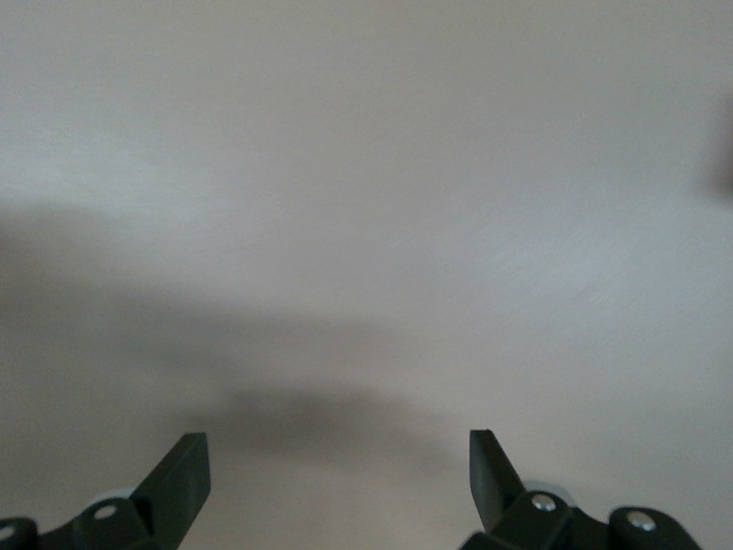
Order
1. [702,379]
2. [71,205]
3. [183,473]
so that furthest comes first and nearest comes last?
[71,205]
[702,379]
[183,473]

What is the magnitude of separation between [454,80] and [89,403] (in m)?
0.302

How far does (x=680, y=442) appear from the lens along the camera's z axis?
246 millimetres

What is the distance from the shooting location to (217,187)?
0.911 feet

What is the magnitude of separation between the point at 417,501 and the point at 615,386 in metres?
0.132

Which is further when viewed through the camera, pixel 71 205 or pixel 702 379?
pixel 71 205

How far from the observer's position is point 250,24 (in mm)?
282

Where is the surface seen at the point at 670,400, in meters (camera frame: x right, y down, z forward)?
(0.170, 0.070, 0.248)

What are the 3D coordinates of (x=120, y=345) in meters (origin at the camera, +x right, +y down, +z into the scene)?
(-0.156, 0.043, 0.277)

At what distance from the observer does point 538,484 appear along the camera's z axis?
9.90 inches

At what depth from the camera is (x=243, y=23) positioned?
28.2 centimetres

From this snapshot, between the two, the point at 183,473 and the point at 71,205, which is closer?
the point at 183,473

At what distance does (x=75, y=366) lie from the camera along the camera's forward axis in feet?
0.914

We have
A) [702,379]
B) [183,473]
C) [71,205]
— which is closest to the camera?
[183,473]

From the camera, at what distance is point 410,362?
26.2 centimetres

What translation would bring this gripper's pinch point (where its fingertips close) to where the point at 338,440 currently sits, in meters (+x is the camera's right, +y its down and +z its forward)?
(-0.008, 0.037, 0.098)

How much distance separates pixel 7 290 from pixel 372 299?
0.784 feet

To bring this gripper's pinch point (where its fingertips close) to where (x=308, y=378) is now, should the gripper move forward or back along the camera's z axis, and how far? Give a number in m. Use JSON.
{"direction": "forward", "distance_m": 0.102}

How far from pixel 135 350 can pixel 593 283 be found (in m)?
0.280

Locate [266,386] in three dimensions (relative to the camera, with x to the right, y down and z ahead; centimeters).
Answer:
(-6.2, 6.6, 26.7)

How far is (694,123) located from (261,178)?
258 mm

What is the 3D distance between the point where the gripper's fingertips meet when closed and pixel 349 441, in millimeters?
105

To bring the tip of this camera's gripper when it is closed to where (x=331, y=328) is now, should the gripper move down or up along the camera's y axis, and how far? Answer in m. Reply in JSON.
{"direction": "up", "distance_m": 0.029}

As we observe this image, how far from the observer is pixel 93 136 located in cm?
28.7

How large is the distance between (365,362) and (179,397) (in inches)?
4.61

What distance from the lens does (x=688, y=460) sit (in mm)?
245

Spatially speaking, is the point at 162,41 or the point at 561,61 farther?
the point at 162,41
